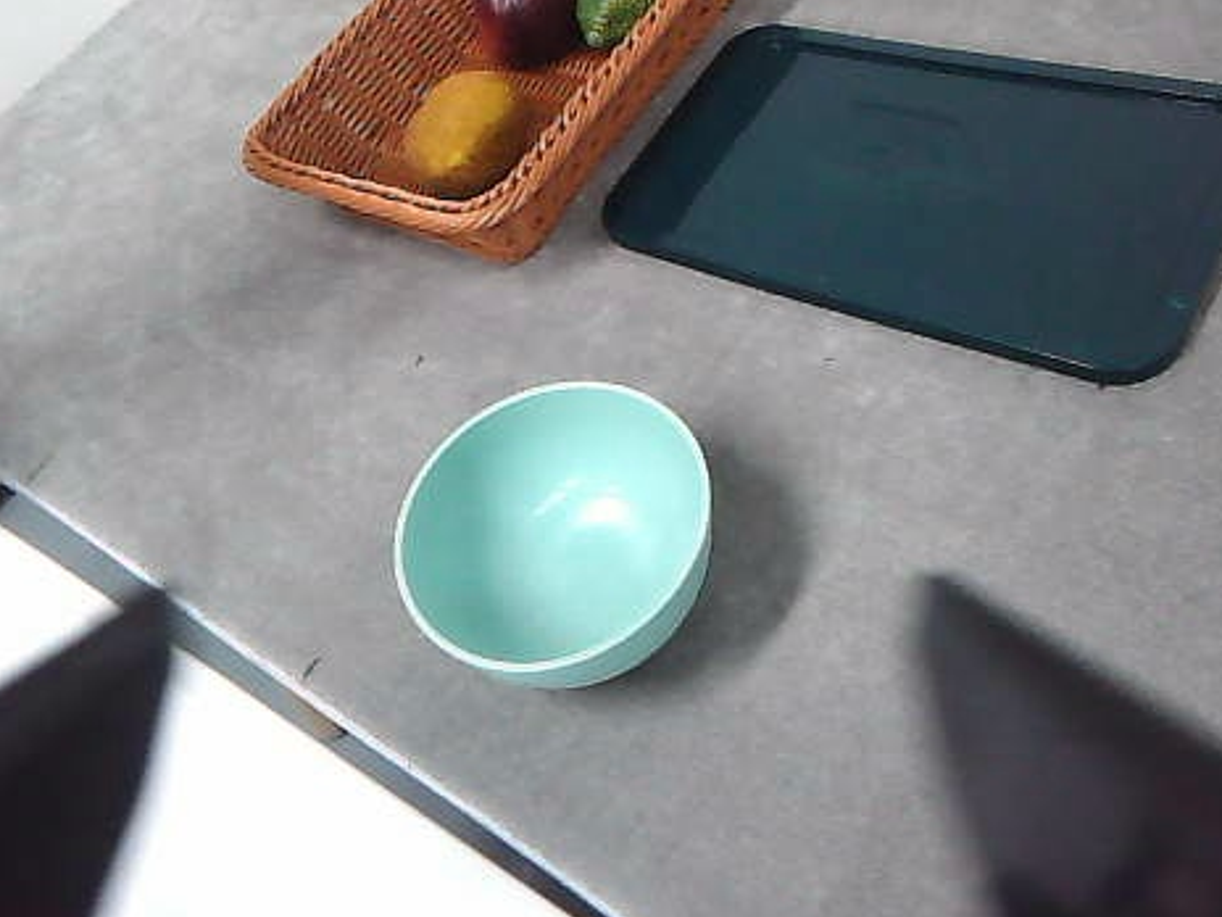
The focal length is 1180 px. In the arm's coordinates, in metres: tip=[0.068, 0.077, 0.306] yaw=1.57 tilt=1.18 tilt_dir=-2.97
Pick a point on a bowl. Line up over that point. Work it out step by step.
Bowl: pixel (557, 530)
Going straight down, the gripper lands: below the image
Error right in the image ≈ -0.102 m
Error up in the image ≈ 0.211 m
Image right, in the arm's axes = (cos(yaw), sin(yaw)) = (cos(1.57), sin(1.57)) = (0.001, 1.000)
Image up, in the arm's axes = (-sin(yaw), cos(yaw)) = (-1.000, 0.001)
Move = error right × image right + error up × image up = -0.102 × (0.001, 1.000) + 0.211 × (-1.000, 0.001) = (-0.211, -0.102) m
Goal = tip + move = (0.068, 0.077) + (-0.211, -0.102) = (-0.143, -0.025) m
Distance to move = √((-0.211)² + (-0.102)²) = 0.234 m
Lined up before moving (within 0.02 m)? 0.234 ≥ 0.02, so no
